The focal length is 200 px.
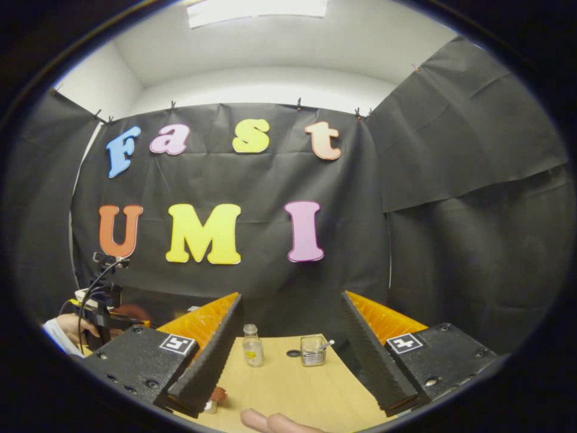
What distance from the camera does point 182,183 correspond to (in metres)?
0.82

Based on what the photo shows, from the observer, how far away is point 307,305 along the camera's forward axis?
78.7cm

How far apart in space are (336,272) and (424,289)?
0.42 m

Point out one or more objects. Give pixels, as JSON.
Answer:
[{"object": "wire holder", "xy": [313, 350]}, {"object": "small glass bottle", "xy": [253, 346]}]

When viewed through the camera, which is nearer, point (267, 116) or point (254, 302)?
point (254, 302)

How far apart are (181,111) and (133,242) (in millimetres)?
902

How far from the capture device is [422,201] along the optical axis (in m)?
0.68

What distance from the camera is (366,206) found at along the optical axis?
0.92 metres

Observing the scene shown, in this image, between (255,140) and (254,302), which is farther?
(255,140)

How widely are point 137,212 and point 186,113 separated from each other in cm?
71.4

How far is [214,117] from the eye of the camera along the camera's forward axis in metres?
0.94

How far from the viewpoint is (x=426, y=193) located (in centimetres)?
65.4

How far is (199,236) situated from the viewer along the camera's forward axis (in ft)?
2.59

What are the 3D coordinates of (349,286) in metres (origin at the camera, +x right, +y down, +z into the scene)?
(0.288, 0.373, 0.826)

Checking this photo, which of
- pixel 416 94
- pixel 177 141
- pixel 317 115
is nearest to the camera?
pixel 416 94

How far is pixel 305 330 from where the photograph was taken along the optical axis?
75.6 centimetres

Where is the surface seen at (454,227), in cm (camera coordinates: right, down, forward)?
(60.9, 4.2, 51.5)

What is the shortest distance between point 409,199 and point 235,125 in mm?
988
